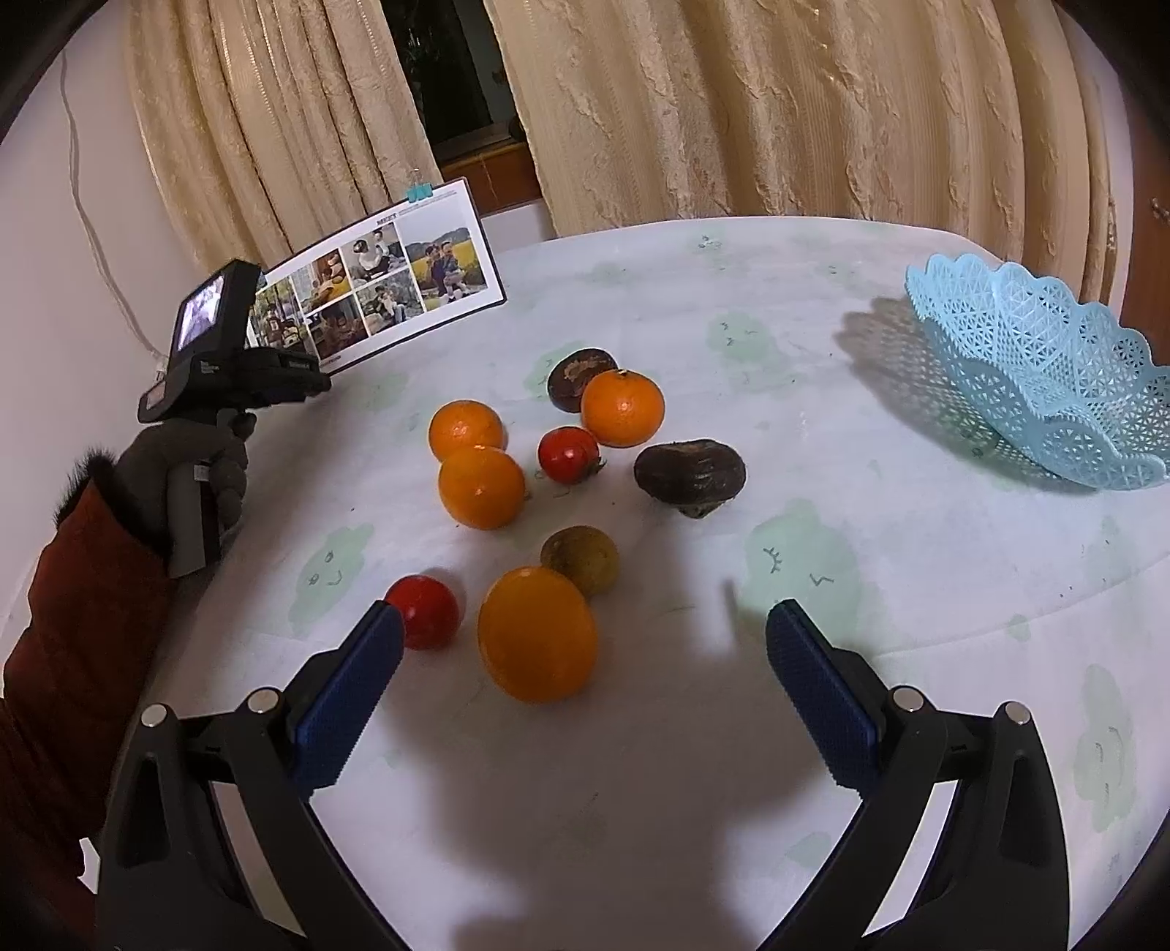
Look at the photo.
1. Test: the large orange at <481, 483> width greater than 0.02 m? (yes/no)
yes
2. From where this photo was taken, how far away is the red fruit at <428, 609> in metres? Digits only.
0.152
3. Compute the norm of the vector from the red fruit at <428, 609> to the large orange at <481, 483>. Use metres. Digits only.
0.056
